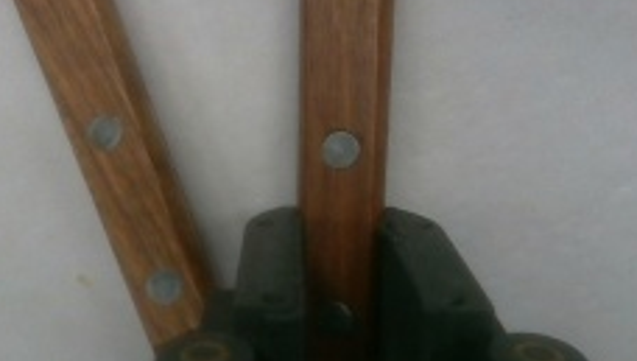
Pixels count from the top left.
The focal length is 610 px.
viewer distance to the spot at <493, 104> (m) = 0.110
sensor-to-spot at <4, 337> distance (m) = 0.111
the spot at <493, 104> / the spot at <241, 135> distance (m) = 0.045
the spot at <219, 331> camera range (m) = 0.073
